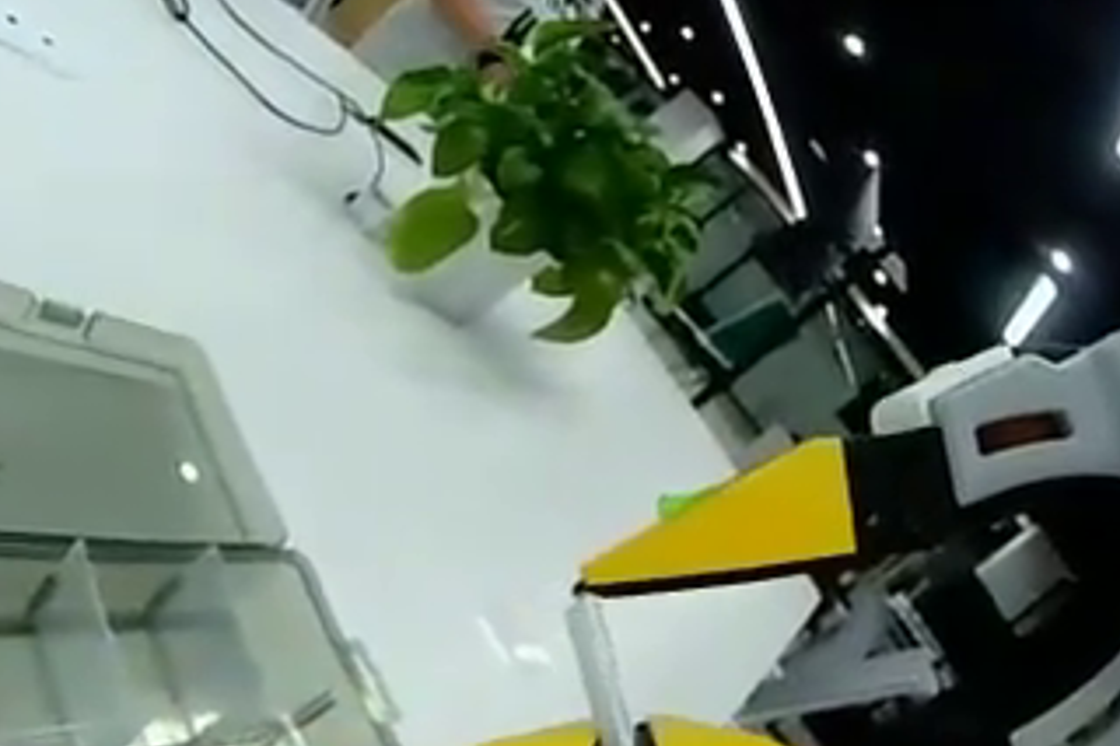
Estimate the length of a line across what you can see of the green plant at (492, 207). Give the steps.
True size ≈ 26.2 cm
Endpoints: (391, 244), (658, 148)
Size in pixels = √((658 − 391)² + (244 − 148)²) = 284 px
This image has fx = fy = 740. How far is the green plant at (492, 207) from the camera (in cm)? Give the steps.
Depth = focal length × true size / size in pixels = 740 × 26.2 / 284 = 68.3 cm
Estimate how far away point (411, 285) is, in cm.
68.7
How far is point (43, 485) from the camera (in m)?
0.191
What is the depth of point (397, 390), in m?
0.536
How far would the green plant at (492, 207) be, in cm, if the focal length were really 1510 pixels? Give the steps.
Depth = focal length × true size / size in pixels = 1510 × 26.2 / 284 = 139.3 cm
